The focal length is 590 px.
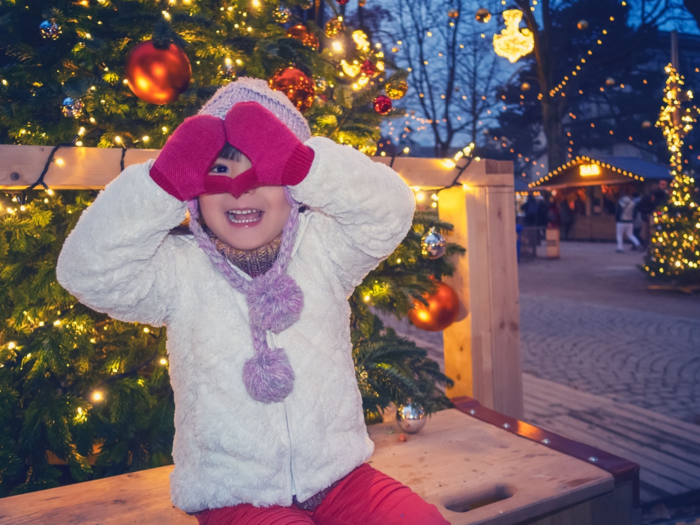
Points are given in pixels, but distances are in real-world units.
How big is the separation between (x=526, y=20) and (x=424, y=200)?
1774cm

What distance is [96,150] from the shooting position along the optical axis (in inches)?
96.2

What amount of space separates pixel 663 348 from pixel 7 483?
638cm

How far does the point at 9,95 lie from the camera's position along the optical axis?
253 centimetres

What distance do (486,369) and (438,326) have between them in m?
0.44

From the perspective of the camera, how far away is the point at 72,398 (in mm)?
2491

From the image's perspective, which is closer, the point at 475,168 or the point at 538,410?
the point at 475,168

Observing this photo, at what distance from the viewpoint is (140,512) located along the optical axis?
214 cm

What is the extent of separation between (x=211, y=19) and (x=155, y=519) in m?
2.11

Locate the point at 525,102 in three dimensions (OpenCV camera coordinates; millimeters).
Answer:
(8779, -7960, 29424)

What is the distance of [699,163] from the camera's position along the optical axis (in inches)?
1127

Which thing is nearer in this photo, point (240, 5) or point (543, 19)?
point (240, 5)

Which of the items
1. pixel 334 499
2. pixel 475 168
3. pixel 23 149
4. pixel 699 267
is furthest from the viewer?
pixel 699 267

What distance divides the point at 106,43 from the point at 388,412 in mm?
2958

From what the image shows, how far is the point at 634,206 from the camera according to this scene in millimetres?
17567

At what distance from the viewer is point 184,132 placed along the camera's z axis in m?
1.65

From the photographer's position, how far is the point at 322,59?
3225mm

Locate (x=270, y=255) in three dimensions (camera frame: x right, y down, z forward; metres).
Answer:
(-0.25, -0.02, 1.87)

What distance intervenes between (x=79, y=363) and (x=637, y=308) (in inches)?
335

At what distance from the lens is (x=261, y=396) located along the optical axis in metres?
1.70

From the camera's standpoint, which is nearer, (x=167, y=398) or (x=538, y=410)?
(x=167, y=398)

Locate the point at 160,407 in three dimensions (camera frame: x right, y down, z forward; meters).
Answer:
(-0.88, 0.67, 2.78)

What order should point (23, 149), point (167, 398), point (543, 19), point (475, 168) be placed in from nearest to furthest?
1. point (23, 149)
2. point (167, 398)
3. point (475, 168)
4. point (543, 19)
